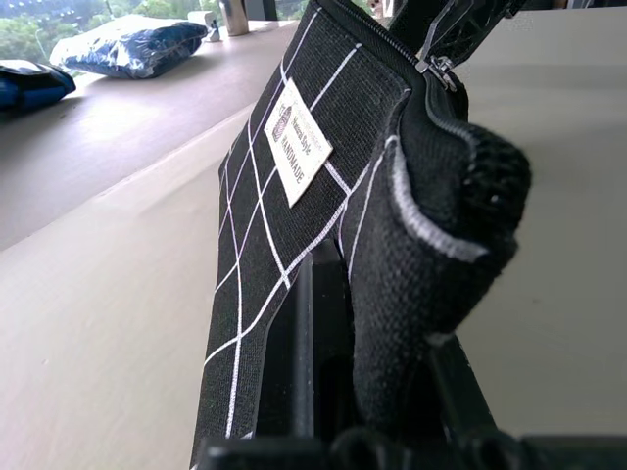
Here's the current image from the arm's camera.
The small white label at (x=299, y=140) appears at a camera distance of fourteen centimetres.
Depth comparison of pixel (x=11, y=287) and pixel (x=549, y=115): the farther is pixel (x=549, y=115).
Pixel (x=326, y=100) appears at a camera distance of thirteen centimetres.
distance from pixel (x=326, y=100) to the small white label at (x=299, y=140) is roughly two centimetres
